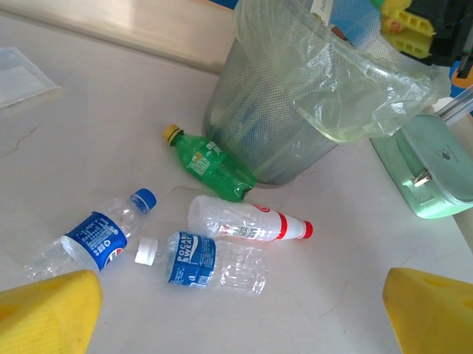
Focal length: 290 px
**Question:** If columns are counted from the image's left edge, is the blue cap near (143, 198)'s column number minus the white-capped bottle near (214, 217)'s positive or negative?
A: positive
B: negative
**Answer:** B

**Question:** Imagine looking back at the camera from the far side of the scene. Would the blue-capped bottle near (96, 241) be on your left or right compared to the white-capped bottle near (214, 217)?
A: right
B: left
**Answer:** A

**Question:** Lit by the same flash from equal distance, which of the blue cap near (143, 198) or the white-capped bottle near (214, 217) would block more of the light?
A: the blue cap
B: the white-capped bottle
**Answer:** B

**Question:** After setting the jaws for the white-capped bottle near (214, 217) and then reaching for the blue cap near (143, 198), is the jaw gap too narrow or too wide?
A: too wide
B: too narrow
**Answer:** A

**Question:** Would shoving the blue cap near (143, 198) leftward bring it closer to the middle of the picture?
A: no
B: yes
**Answer:** A

